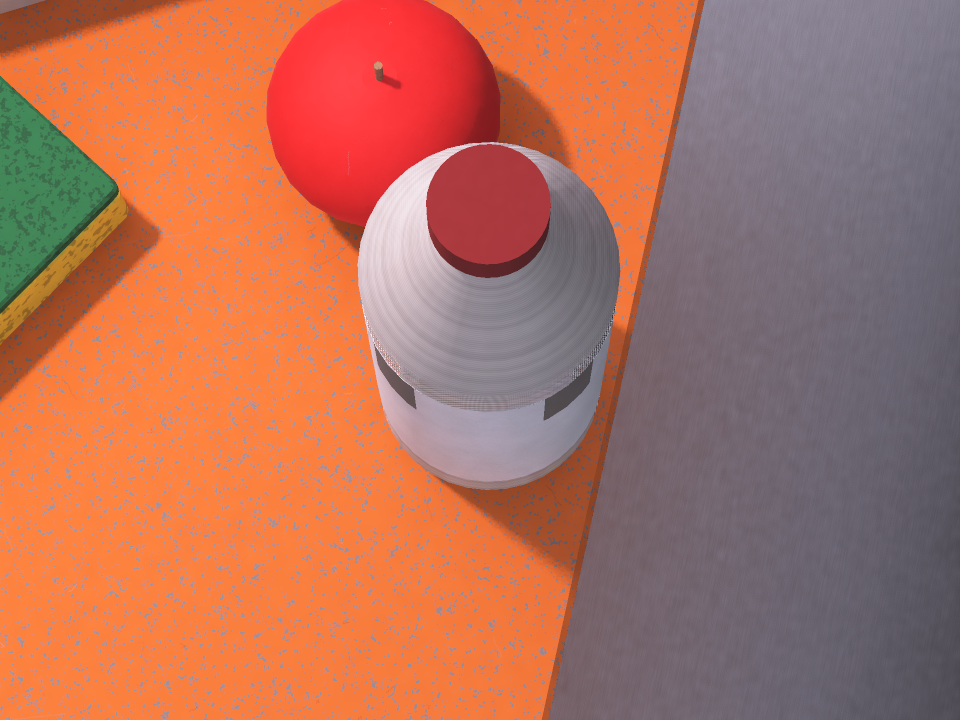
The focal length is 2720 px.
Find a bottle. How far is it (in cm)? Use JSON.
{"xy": [489, 311], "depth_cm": 68.0}
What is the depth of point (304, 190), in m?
0.823
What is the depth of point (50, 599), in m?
0.834
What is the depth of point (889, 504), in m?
1.770
